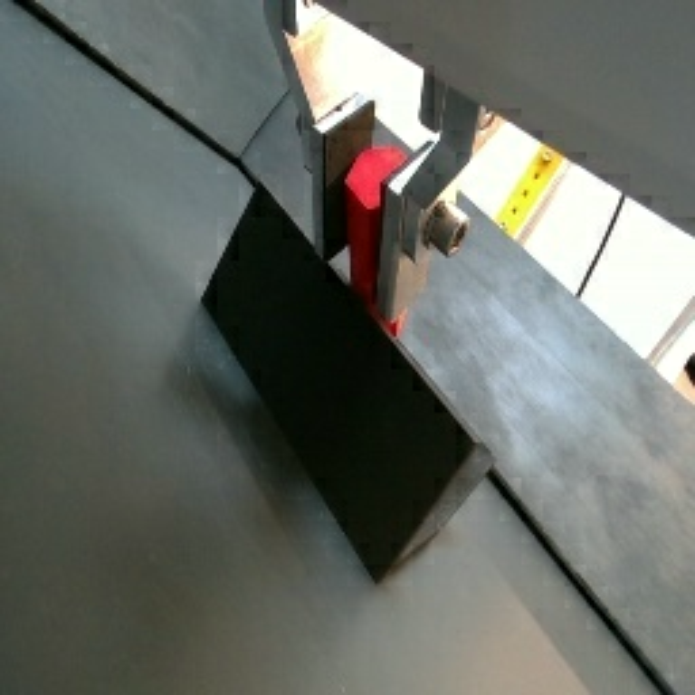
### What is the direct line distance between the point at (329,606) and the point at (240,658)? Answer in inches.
I'd say 1.4 in.

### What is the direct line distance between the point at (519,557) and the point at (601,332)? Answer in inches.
I'd say 9.6 in.

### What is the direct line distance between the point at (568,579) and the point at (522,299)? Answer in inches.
I'd say 8.2 in.

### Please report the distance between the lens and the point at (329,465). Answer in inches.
That's 6.0 in.

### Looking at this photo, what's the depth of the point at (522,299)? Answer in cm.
Depth: 43.4 cm.

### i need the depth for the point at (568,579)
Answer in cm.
Roughly 31.2 cm from the viewpoint.

